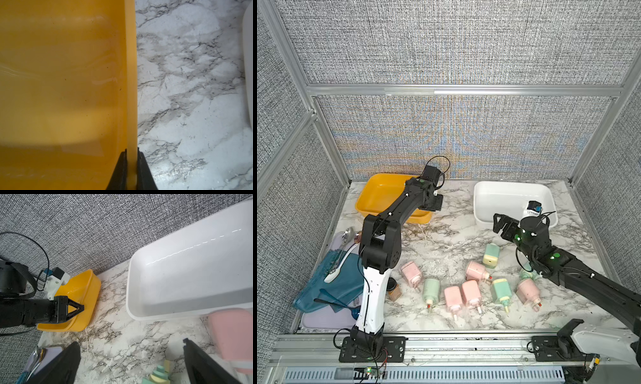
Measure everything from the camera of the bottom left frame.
Prompt: Suppose you drive the end effector forward by 9.5 cm. Would you still come up short of the pink sharpener at x=239, y=338?
Response: No.

Prompt: how much do we shift the wrist sideways to center the fingers on the pink sharpener at x=239, y=338
I need it in centimetres.
Response: Right 15.1 cm.

